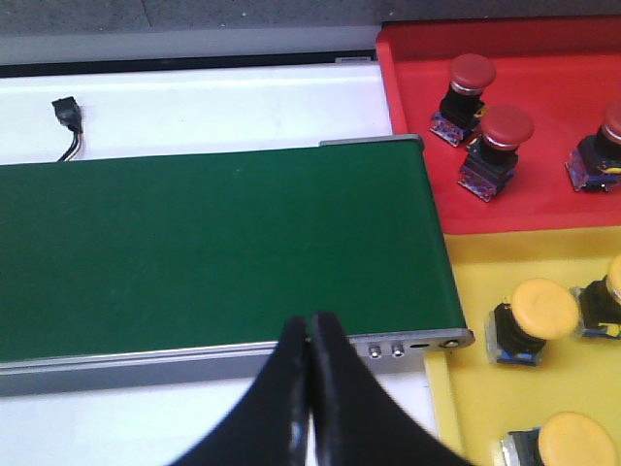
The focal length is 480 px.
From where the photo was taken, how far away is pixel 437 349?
11.67 inches

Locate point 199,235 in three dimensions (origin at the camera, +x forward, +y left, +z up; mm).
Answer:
(322, 73, -9)

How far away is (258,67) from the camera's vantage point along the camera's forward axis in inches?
20.12

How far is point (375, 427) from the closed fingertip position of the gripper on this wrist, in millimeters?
48

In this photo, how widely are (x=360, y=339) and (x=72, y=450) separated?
206 millimetres

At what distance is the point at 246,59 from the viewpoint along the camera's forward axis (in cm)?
51.6

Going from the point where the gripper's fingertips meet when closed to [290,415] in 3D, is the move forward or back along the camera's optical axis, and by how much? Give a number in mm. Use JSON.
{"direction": "back", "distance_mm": 44}

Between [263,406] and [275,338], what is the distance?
0.213m

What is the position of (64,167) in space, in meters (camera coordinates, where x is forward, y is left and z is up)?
(0.353, 0.178, 0.040)

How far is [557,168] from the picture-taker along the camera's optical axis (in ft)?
1.401

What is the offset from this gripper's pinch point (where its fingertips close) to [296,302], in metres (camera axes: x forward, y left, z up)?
(0.179, 0.010, -0.018)

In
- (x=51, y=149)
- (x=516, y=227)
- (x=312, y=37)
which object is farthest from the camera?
(x=312, y=37)

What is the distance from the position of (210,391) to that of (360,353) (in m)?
0.117

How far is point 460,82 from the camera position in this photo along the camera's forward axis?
387 mm

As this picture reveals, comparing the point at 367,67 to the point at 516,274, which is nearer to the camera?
the point at 516,274

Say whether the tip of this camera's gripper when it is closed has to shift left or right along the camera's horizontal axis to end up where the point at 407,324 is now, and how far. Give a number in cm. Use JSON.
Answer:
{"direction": "right", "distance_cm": 5.7}

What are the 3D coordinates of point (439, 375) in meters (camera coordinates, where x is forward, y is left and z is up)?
(0.308, -0.085, -0.098)

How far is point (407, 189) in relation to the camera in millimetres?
338

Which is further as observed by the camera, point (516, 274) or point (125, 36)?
point (125, 36)

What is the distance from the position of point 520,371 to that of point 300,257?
0.173 meters

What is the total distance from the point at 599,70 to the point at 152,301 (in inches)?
19.10

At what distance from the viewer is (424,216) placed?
1.071 feet

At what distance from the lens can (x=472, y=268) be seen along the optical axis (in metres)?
0.377

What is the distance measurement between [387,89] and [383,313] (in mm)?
237

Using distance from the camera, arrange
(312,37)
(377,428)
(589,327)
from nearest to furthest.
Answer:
(377,428), (589,327), (312,37)

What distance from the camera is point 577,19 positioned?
1.529 feet
